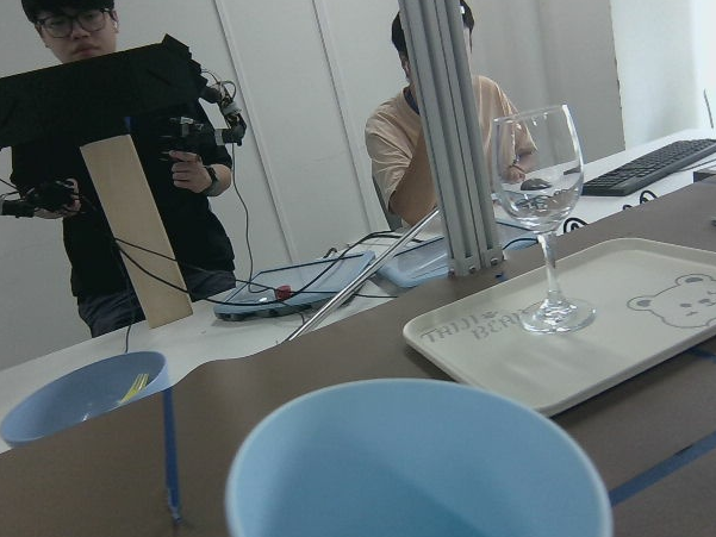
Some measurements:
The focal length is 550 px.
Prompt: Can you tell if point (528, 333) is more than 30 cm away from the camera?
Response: yes

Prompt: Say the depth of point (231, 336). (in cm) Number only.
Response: 105.1

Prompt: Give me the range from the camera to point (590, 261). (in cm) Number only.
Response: 63.9

